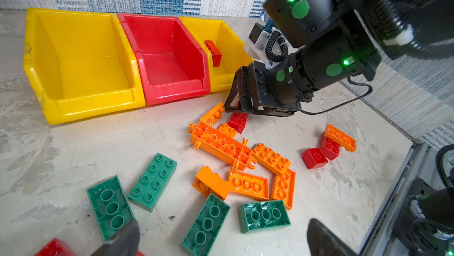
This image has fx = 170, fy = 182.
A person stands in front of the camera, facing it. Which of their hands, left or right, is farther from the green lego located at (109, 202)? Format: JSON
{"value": "left"}
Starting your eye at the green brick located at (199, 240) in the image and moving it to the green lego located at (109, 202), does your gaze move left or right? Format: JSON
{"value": "left"}
